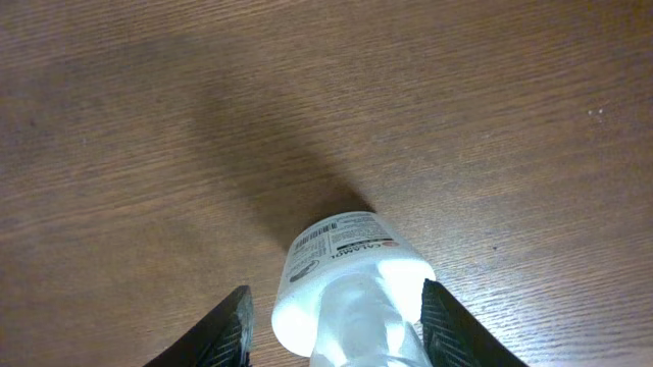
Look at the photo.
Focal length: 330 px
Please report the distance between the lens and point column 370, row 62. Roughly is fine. 20 cm.
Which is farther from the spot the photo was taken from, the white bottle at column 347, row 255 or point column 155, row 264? Point column 155, row 264.
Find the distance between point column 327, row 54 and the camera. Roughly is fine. 20 cm.
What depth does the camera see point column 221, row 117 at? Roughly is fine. 20 cm.
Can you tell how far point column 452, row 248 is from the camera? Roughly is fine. 22 cm.
